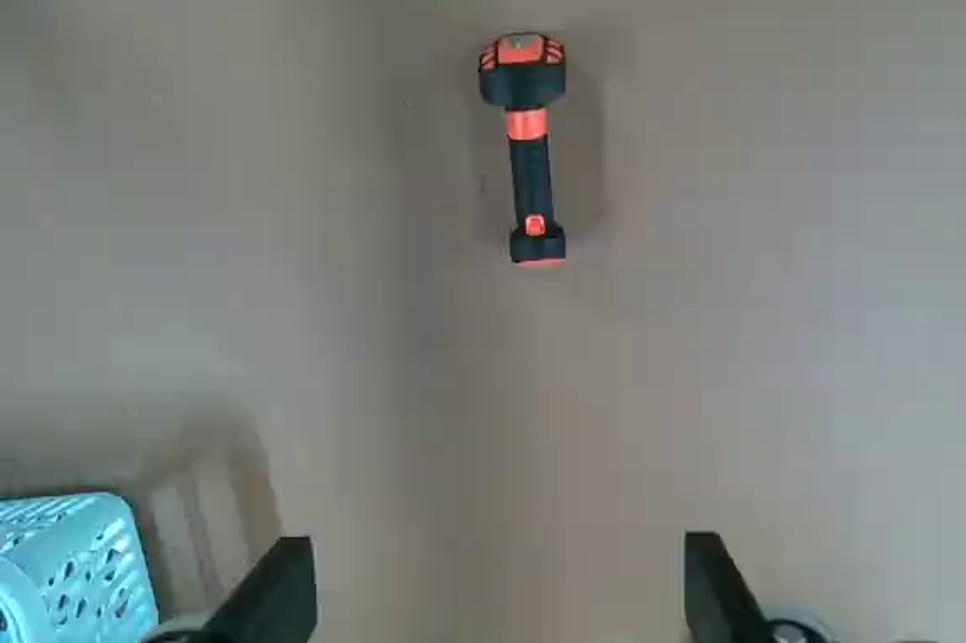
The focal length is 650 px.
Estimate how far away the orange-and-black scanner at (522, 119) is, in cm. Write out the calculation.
Real size ~ 18.8 cm
Edge pixels: (522, 32), (522, 265)
Size in pixels = 265 - 32 = 233 px
Depth = focal length * real size / size in pixels = 650 * 18.8 / 233 = 52.4 cm
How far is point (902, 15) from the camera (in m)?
0.552
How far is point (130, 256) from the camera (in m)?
0.615
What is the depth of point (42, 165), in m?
0.600
